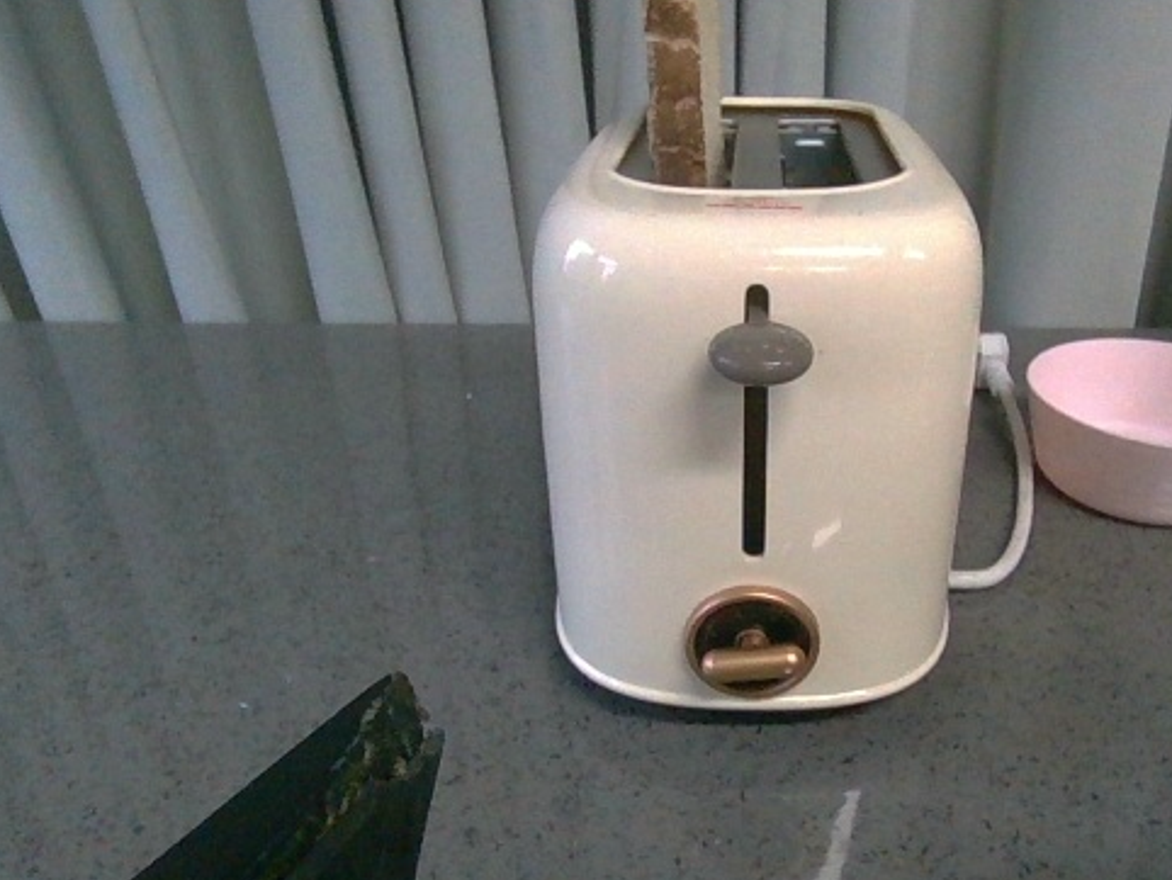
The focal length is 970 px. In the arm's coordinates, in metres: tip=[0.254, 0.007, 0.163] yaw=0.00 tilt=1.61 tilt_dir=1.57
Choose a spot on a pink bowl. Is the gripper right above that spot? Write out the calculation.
Pink bowl: pixel (1127, 450)
Spot straight below the gripper: below the image
Gap right in the image ≈ 0.157 m
Gap up in the image ≈ 0.275 m
Image right, in the arm's axes = (cos(yaw), sin(yaw)) = (cos(0.00), sin(0.00)) = (1.000, 0.000)
Image up, in the arm's axes = (-sin(yaw), cos(yaw)) = (0.000, 1.000)
Move = gap right × image right + gap up × image up = 0.157 × (1.000, 0.000) + 0.275 × (0.000, 1.000) = (0.157, 0.275) m
Goal = tip + move = (0.254, 0.007) + (0.157, 0.275) = (0.411, 0.282) m
Distance to move = √(0.157² + 0.275²) = 0.317 m
Lined up (within 0.02 m)? 0.317 ≥ 0.02, so no
